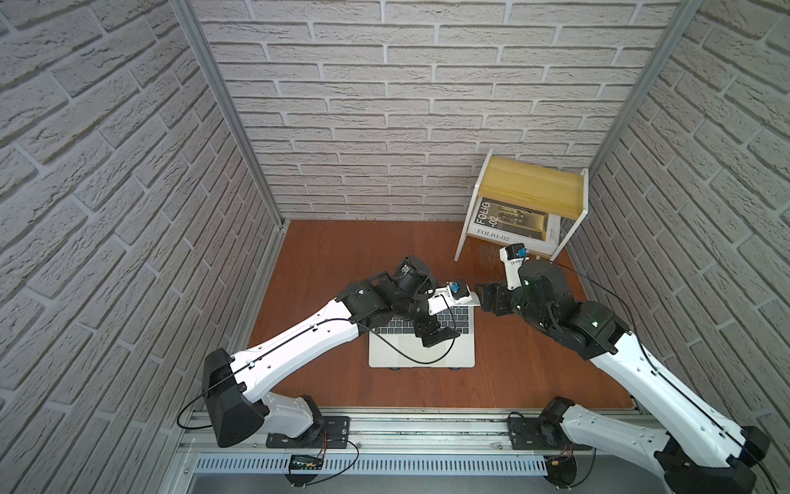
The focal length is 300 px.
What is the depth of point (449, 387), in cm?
83.2
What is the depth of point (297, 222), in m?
1.235
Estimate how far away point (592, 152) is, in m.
1.019
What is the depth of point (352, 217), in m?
1.253
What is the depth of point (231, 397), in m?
0.388
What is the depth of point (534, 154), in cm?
103.2
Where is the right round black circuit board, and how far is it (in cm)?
(561, 470), 72.2 cm
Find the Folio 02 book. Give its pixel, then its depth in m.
(496, 219), 0.962 m
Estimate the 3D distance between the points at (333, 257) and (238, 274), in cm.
31.3
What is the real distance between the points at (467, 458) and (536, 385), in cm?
27.4
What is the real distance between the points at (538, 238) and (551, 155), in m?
0.333
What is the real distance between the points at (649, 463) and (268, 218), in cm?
128.1
